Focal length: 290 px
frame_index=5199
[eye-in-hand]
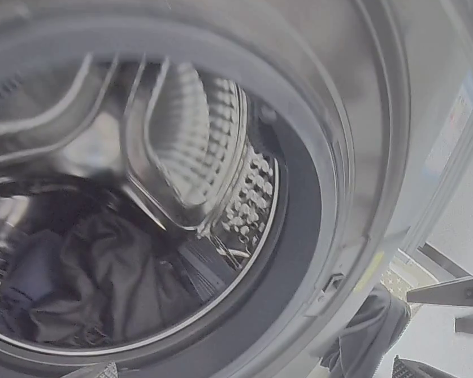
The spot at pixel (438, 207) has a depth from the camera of 182.4 cm.
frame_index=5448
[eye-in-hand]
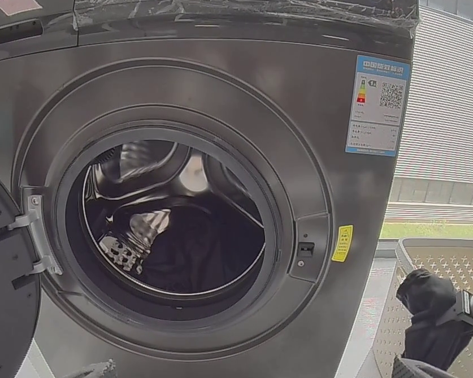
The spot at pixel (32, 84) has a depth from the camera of 30.8 cm.
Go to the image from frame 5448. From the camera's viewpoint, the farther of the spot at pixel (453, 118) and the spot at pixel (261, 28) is the spot at pixel (453, 118).
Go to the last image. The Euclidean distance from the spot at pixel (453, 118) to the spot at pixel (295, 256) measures 116.0 cm.
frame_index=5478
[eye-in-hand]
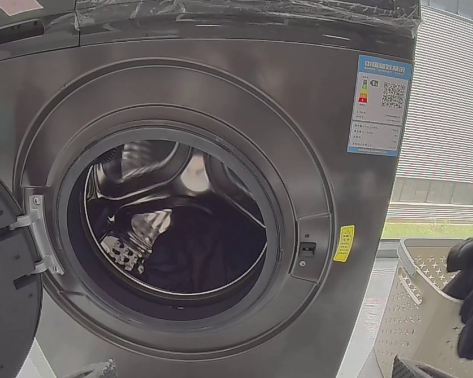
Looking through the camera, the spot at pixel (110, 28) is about 28.5 cm away.
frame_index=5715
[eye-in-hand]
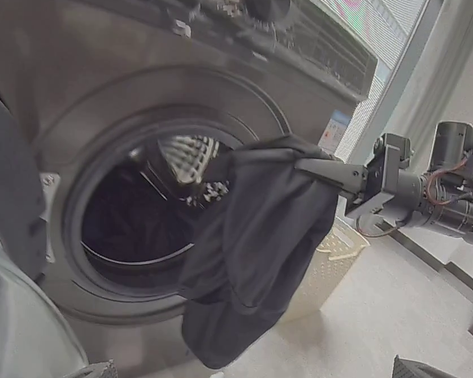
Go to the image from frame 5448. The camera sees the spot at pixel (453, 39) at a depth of 94.6 cm.
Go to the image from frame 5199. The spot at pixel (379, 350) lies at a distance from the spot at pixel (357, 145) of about 47.7 cm.
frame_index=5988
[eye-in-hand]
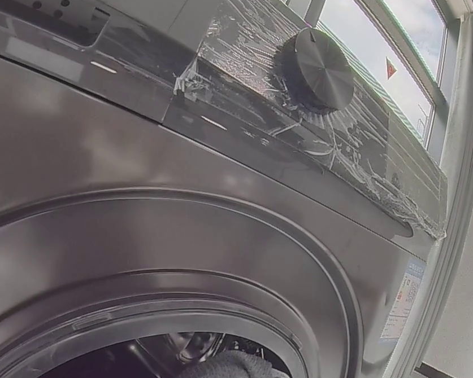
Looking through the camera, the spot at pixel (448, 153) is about 167.2 cm away.
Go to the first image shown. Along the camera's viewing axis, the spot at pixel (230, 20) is 11.4 cm out.
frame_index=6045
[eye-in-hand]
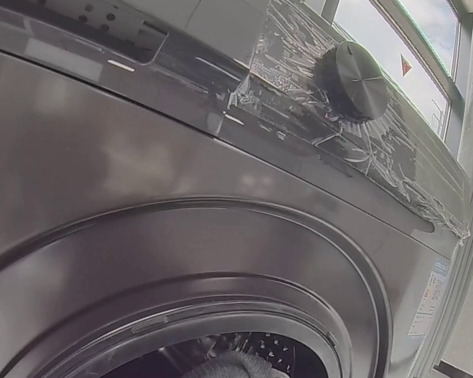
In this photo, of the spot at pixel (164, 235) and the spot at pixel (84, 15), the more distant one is the spot at pixel (164, 235).
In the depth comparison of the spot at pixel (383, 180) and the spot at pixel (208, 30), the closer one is the spot at pixel (208, 30).
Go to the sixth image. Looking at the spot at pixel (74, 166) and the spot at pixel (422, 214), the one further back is the spot at pixel (422, 214).
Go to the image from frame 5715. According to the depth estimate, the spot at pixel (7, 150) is 18.3 cm from the camera.
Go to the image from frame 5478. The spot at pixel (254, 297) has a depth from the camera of 40.5 cm.
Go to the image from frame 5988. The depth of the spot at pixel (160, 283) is 16.7 cm.
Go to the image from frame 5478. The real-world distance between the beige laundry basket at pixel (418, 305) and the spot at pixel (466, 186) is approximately 102.6 cm.
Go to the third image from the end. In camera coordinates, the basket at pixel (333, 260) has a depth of 89.6 cm.
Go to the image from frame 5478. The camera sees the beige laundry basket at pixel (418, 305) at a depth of 51.3 cm.
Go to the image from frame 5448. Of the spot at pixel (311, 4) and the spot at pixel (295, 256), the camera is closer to the spot at pixel (311, 4).
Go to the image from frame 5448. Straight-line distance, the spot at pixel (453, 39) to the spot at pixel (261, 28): 116.6 cm.
